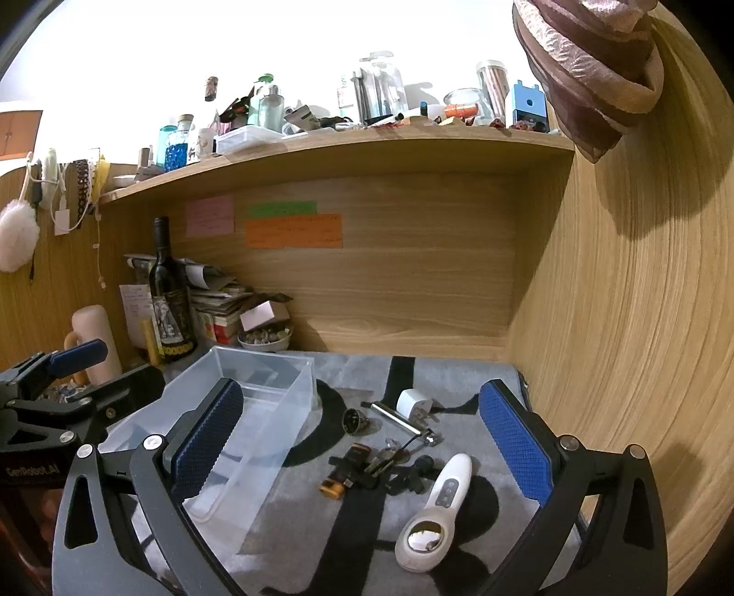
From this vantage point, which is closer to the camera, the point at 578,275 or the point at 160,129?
the point at 578,275

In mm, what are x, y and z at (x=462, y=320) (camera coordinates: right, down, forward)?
(193, 30, 506)

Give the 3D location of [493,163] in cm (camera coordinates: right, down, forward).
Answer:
(18.6, -19.6, 32.8)

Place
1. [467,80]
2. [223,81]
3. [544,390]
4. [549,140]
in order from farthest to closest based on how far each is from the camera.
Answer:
1. [223,81]
2. [467,80]
3. [544,390]
4. [549,140]

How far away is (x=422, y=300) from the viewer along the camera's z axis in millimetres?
514

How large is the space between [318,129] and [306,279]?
32.2cm

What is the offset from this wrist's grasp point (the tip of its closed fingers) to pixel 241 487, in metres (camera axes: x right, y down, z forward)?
(-0.097, 0.112, 0.050)

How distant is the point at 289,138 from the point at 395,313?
36.2 centimetres

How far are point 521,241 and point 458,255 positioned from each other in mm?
117

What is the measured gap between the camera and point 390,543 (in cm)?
17.7

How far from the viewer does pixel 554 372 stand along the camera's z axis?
27.8 cm

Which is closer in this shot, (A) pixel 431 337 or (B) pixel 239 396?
(B) pixel 239 396

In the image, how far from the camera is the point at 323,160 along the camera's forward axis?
13.19 inches

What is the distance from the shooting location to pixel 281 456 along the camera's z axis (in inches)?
10.61

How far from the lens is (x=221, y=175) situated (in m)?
0.35

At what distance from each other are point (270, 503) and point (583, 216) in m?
0.43

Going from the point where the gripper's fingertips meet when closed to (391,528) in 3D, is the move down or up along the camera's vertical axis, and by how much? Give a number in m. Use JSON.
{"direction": "down", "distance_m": 0.165}

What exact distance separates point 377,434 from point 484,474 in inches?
5.55

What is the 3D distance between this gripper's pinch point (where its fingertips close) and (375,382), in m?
0.32

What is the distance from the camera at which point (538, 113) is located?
0.24 meters

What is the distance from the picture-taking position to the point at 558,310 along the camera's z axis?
28.2 cm

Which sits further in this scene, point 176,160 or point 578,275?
point 176,160

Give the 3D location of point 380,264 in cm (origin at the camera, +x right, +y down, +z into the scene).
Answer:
(3.8, -7.2, 51.3)

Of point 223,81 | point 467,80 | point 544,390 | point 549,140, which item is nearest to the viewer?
point 549,140

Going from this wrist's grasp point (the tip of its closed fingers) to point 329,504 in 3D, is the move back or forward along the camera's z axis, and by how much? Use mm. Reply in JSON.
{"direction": "forward", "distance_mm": 94}

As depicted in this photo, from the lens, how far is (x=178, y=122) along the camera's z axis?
333 mm

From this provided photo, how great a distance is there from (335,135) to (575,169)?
0.26 metres
